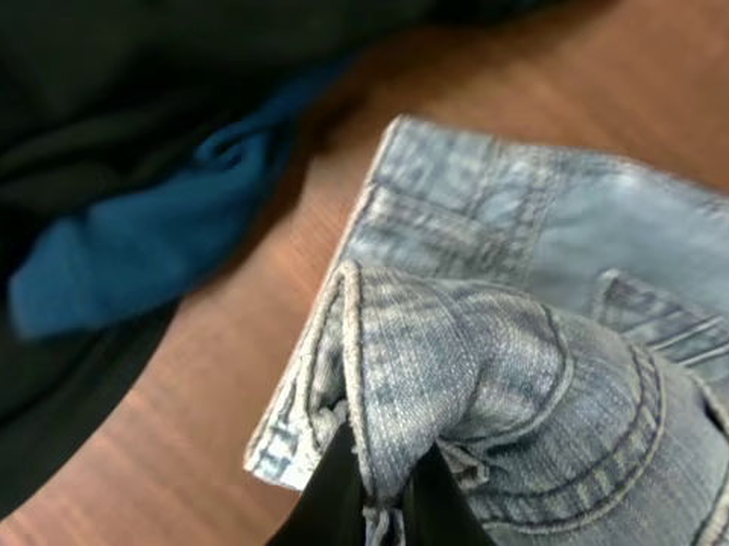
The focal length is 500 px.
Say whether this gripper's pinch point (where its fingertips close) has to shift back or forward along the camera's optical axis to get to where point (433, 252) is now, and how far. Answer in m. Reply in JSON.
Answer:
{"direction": "forward", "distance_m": 0.093}

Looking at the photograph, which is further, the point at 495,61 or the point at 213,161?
the point at 495,61

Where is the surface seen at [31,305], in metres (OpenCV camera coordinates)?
(-0.110, 0.011, 0.168)

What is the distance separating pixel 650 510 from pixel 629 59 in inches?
6.87

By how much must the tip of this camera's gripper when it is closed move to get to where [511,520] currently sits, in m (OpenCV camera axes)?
(0.035, 0.032, 0.033)

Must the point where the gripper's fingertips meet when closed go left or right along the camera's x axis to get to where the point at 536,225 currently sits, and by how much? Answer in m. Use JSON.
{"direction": "right", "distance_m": 0.065}

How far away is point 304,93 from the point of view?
0.171 metres

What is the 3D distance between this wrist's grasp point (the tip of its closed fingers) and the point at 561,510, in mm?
67

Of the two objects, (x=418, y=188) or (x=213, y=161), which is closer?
(x=213, y=161)

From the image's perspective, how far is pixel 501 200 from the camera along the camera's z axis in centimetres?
19.3

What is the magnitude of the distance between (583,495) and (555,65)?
16.6 cm

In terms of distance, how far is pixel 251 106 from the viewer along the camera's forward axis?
0.167 meters

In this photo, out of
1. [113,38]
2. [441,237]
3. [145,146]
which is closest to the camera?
[113,38]

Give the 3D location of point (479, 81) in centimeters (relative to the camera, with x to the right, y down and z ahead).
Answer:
(4.8, -8.0, 20.3)

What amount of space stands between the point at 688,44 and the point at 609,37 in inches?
1.36

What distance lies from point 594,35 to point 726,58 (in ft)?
0.191

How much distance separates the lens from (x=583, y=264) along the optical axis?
0.628 ft

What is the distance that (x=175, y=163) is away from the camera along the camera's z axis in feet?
0.553

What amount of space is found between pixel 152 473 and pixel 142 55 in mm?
152

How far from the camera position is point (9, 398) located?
180 mm

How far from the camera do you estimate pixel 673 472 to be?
13.7cm

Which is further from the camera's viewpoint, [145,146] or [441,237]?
[441,237]

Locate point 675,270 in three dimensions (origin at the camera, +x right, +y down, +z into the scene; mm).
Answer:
(125, -1, 190)

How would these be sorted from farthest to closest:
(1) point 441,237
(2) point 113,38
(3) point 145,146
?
(1) point 441,237, (3) point 145,146, (2) point 113,38

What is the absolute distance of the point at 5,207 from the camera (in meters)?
0.160

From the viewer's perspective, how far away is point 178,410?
19.7cm

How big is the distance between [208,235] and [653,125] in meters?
0.185
